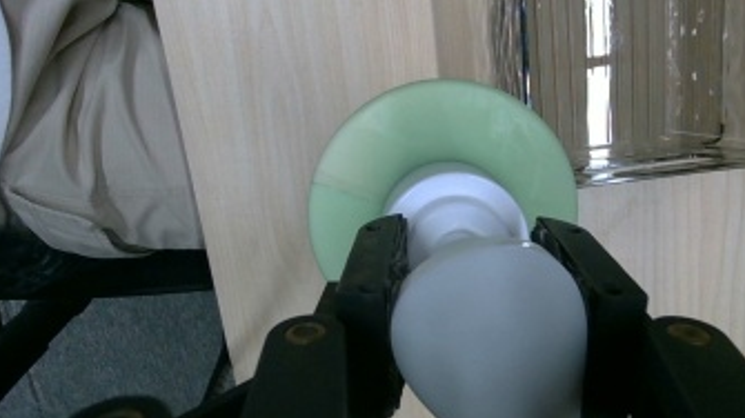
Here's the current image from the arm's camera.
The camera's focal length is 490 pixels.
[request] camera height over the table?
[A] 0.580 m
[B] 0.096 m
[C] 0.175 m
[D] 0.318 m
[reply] [D]
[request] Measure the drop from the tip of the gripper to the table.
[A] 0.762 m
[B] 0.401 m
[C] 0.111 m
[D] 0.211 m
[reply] [D]
